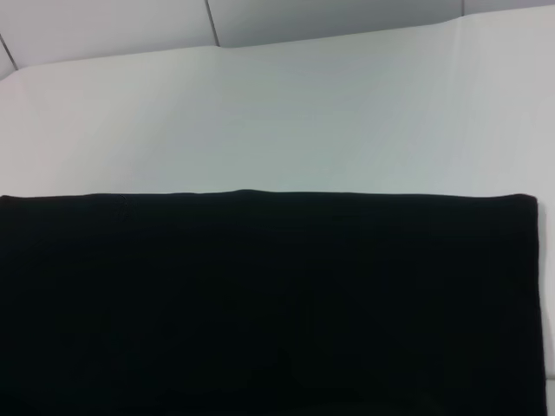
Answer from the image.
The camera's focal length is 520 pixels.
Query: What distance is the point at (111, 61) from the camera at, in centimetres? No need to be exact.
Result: Around 92 centimeters.
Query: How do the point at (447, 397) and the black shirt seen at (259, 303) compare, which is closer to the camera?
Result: The point at (447, 397).
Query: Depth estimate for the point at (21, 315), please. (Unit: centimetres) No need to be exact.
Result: Around 42 centimeters.
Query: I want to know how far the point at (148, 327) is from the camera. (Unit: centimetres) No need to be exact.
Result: Around 38 centimeters.
